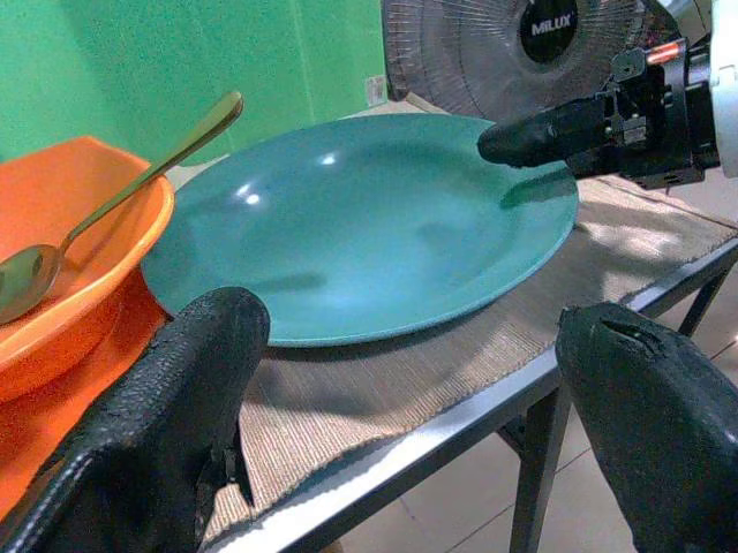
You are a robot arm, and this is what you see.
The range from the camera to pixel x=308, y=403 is 19.5 centimetres.
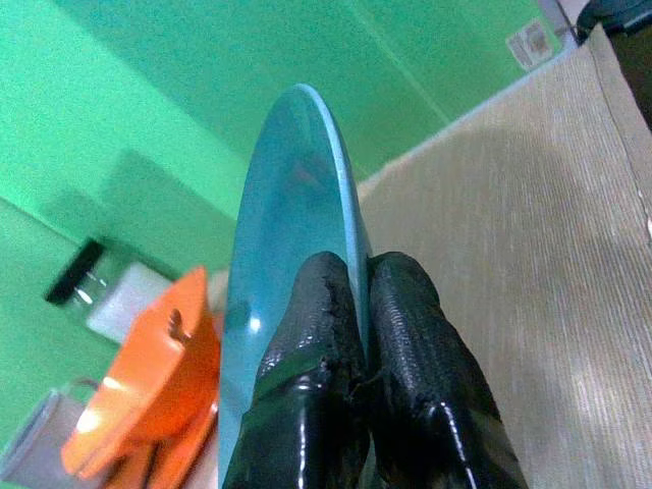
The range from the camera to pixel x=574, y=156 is 20.0 centimetres.
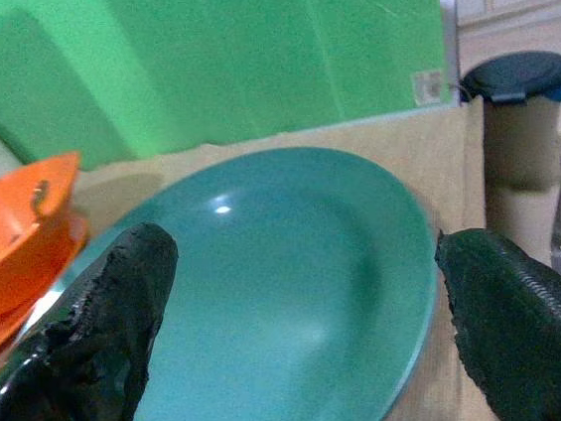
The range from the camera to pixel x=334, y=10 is 28.6 centimetres.
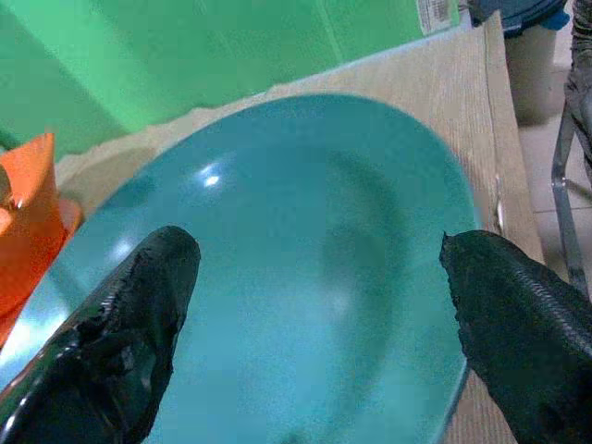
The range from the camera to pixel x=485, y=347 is 8.0 centimetres.
